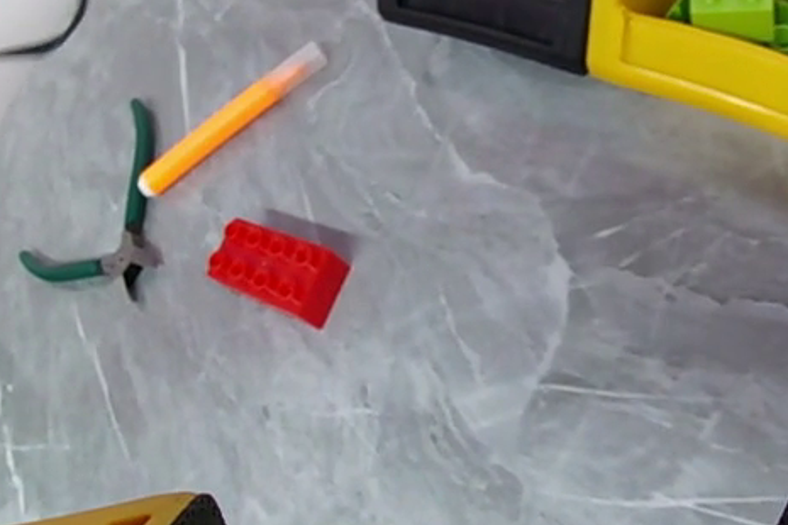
To fit around the red lego at (280,270), the fingers should spread 1.2 inches.
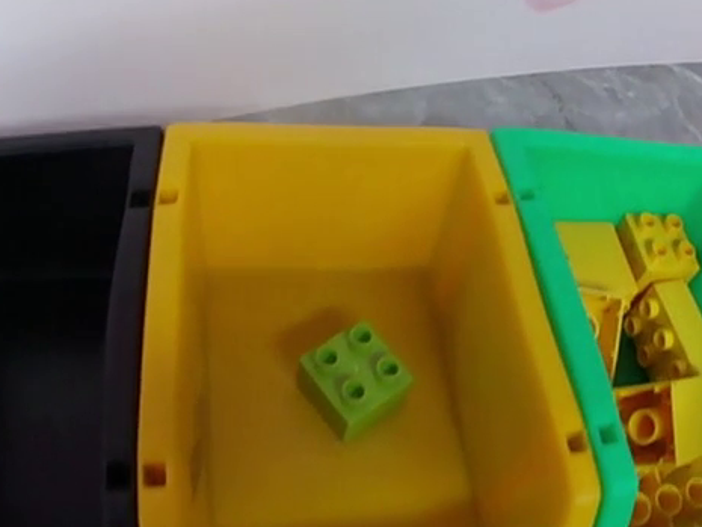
To fit around the light green lego at (352,378), the fingers should spread 1.4 inches.
